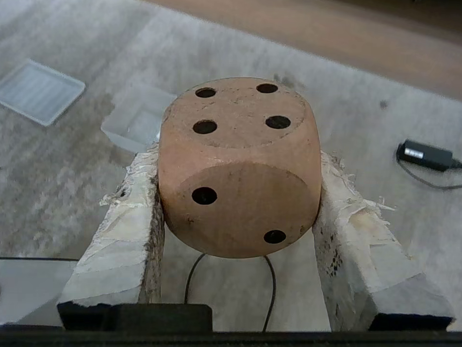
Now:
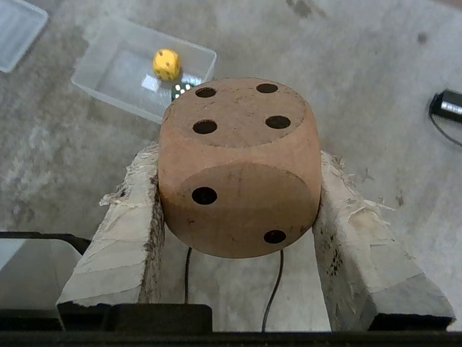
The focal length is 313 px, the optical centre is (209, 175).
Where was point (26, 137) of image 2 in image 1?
[55, 175]
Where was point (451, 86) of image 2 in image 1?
[411, 138]
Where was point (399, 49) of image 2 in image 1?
[366, 112]
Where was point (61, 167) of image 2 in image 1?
[82, 201]
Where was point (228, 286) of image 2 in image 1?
[229, 308]
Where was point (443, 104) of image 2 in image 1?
[406, 150]
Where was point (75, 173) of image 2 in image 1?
[94, 206]
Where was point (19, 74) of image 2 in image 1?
[55, 127]
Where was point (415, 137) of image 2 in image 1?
[388, 178]
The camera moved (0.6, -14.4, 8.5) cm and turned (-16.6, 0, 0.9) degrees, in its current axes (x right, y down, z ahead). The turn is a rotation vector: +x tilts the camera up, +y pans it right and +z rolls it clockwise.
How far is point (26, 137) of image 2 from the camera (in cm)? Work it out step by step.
In image 1: (55, 175)
Lens distortion: small
Without the rotation = (55, 175) rotated by (16.6, 0, -0.9) degrees = (48, 84)
Parallax in y = 84 - 137 = -53 px
Pixels from centre = 84 - 175 = -91 px
Depth = (focal length * move down - pixels from centre * move ahead) / parallax = (313 * (-14.4) - (-91) * 8.5) / (-53) = (-4507.2 - (-773.5)) / (-53) = -3733.7 / (-53) = 70.4 cm
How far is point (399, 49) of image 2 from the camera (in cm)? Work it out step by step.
In image 1: (366, 112)
Lens distortion: small
Without the rotation = (366, 112) rotated by (16.6, 0, -0.9) degrees = (382, 6)
Parallax in y = 6 - 49 = -43 px
Pixels from centre = 6 - 175 = -169 px
Depth = (focal length * move down - pixels from centre * move ahead) / parallax = (313 * (-14.4) - (-169) * 8.5) / (-43) = (-4507.2 - (-1436.5)) / (-43) = -3070.7 / (-43) = 71.4 cm
